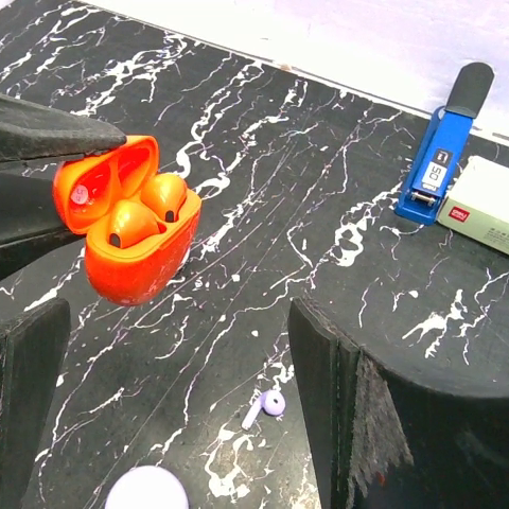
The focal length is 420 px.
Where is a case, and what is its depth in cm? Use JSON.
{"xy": [128, 276], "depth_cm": 12.2}
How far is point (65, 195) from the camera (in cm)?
11.2
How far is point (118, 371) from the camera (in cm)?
30.1
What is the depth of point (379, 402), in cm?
7.9
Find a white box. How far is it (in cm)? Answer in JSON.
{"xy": [491, 206], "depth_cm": 31.1}
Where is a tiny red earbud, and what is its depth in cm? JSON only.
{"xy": [163, 193], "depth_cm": 13.3}
